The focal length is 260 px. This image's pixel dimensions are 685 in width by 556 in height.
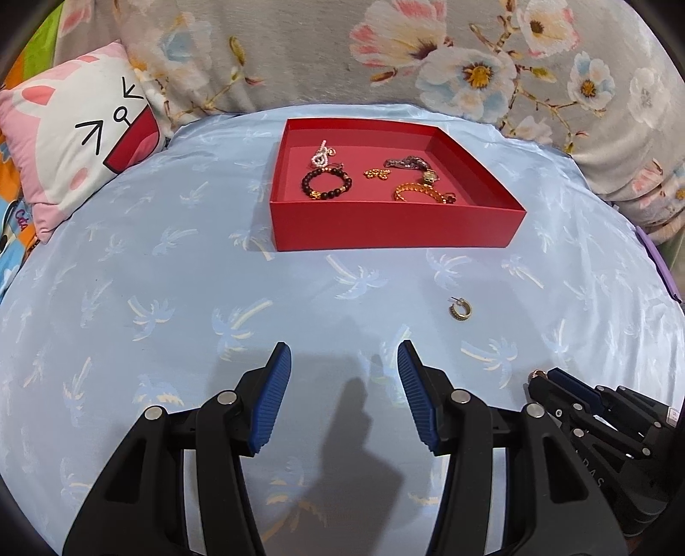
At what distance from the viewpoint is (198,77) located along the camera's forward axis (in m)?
0.362

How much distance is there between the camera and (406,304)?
0.190 meters

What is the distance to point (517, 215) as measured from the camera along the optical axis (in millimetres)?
211

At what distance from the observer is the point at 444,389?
8.1 cm

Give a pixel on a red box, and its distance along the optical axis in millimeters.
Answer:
(398, 226), 210 millimeters

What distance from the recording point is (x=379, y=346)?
0.166m

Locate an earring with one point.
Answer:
(460,308)

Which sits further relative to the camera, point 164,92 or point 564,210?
point 164,92

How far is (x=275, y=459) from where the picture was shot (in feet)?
0.373

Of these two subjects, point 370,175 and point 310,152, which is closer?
point 370,175

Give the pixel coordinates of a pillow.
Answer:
[80, 141]

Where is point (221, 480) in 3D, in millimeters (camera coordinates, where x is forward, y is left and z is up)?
(43, 28, -47)

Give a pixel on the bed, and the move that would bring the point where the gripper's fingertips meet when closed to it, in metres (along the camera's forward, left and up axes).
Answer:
[171, 299], offset (0.045, 0.134, 0.018)

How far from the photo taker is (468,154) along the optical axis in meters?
0.294

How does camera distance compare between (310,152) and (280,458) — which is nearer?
(280,458)

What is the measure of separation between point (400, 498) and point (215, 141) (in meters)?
0.497

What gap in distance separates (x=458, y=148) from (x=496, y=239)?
164 millimetres

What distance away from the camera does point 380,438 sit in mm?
126

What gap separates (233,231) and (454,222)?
201 mm

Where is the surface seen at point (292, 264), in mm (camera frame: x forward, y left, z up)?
(209, 40, 10)

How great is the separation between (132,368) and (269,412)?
0.434 ft
